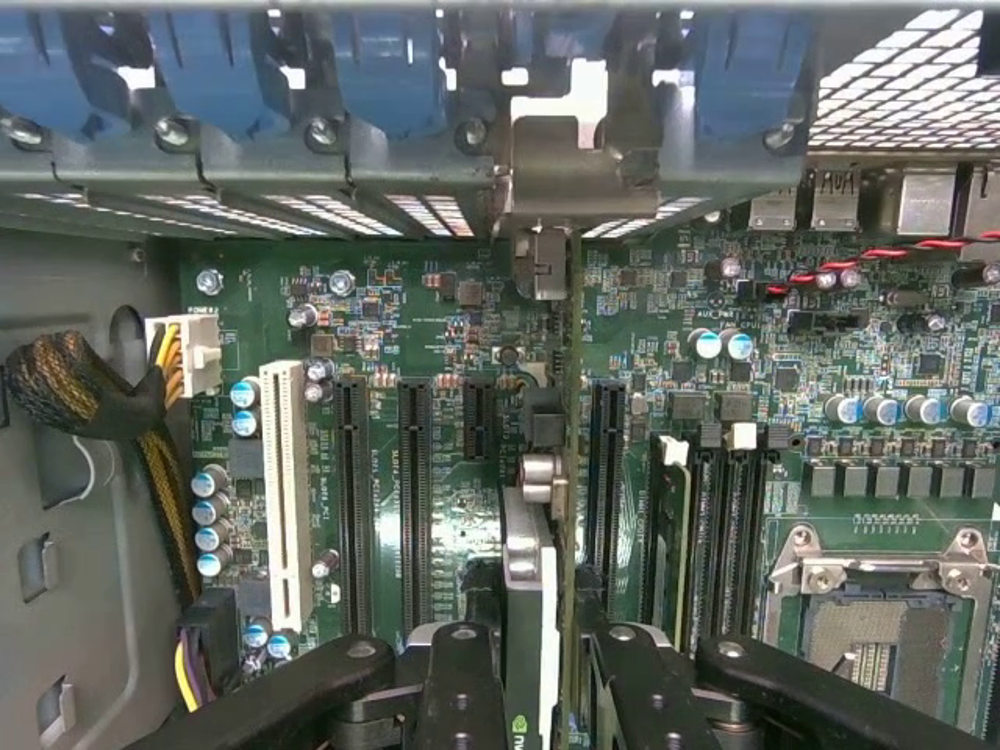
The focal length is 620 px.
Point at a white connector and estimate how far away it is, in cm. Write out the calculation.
Pixel: (199, 328)
Opposite edges: (180, 314), (188, 397)
Size in the image = √((188 − 180)² + (397 − 314)²) = 83 px
Actual size ≈ 2.4 cm
Distance = focal length × actual size / size in the image = 620 × 2.4 / 83 = 17.9 cm
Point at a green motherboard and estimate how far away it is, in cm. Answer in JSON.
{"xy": [435, 342], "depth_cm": 19.6}
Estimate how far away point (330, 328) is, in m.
0.196
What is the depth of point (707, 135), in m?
0.081
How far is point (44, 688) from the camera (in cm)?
15.0
